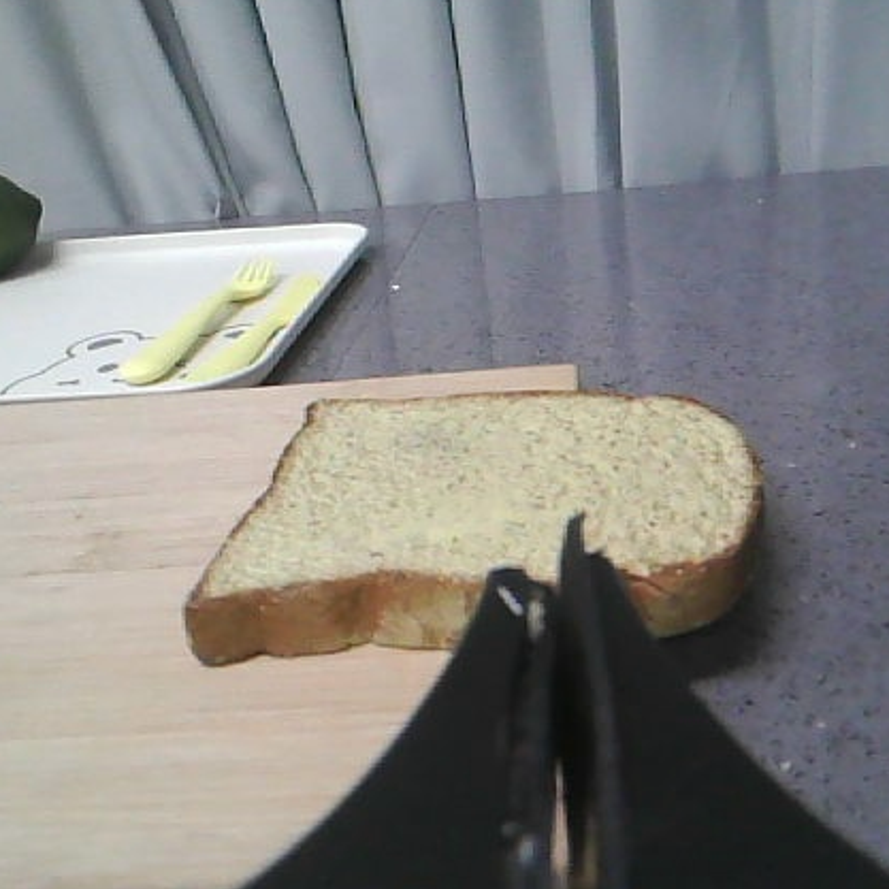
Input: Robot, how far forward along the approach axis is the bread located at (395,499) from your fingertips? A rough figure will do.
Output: 6 inches
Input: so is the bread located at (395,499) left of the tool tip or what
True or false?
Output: true
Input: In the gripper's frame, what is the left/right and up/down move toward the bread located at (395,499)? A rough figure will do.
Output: 2 inches to the left and 3 inches down
